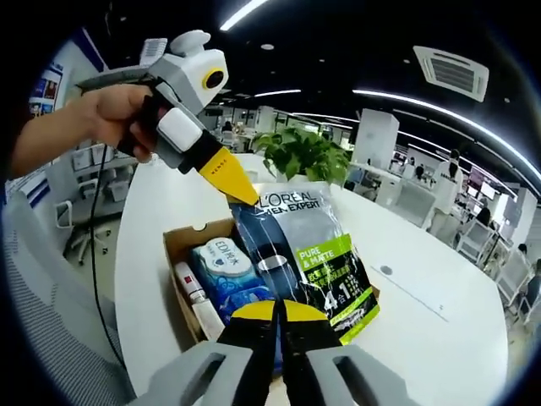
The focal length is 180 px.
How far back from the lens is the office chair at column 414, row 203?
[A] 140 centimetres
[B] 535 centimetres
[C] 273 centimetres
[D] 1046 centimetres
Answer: A
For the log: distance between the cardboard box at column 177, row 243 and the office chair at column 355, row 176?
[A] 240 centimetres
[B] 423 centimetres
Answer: B
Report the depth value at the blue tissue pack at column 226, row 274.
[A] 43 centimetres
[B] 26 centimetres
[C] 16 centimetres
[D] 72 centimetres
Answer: B
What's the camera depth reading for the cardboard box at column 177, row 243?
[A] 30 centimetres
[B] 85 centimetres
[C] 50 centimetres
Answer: A
